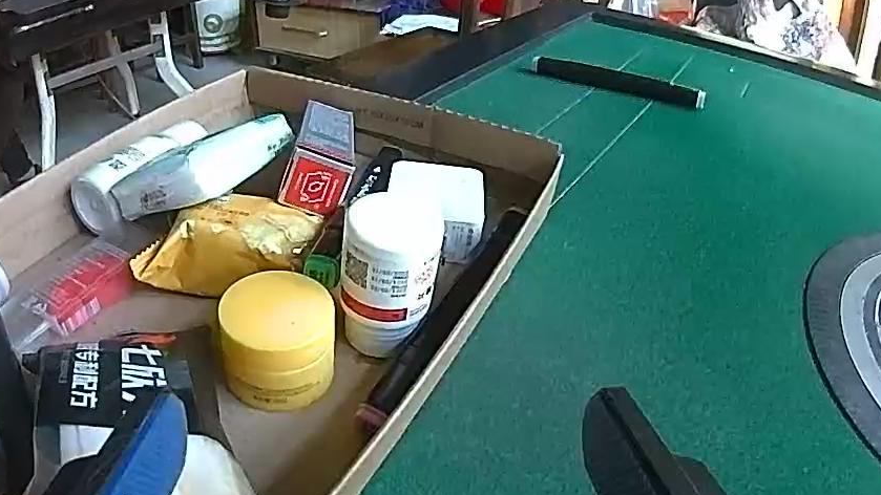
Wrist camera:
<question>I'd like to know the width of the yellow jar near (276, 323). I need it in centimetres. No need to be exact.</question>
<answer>4 cm wide.</answer>
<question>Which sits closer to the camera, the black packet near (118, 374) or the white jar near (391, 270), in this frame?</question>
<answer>The black packet is closer to the camera.</answer>
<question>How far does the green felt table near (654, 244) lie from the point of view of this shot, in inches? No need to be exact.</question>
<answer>12 in, roughly.</answer>
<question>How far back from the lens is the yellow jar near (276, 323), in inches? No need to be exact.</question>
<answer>Around 8 in.</answer>
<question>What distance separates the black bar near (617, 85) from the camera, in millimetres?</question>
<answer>Roughly 484 mm from the viewpoint.</answer>
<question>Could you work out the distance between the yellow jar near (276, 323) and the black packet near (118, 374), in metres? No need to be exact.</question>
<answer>Approximately 0.06 m.</answer>
